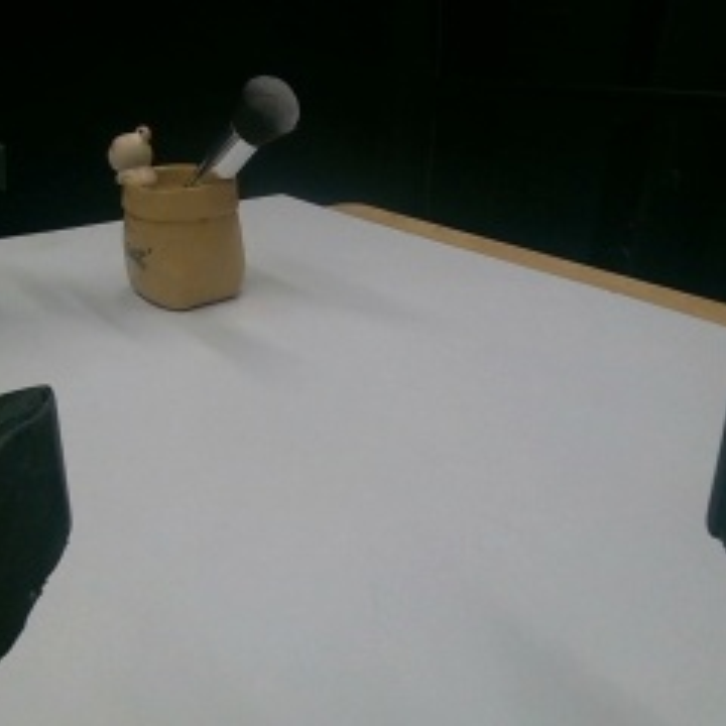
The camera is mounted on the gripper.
the cup aperture needed (cm): 7
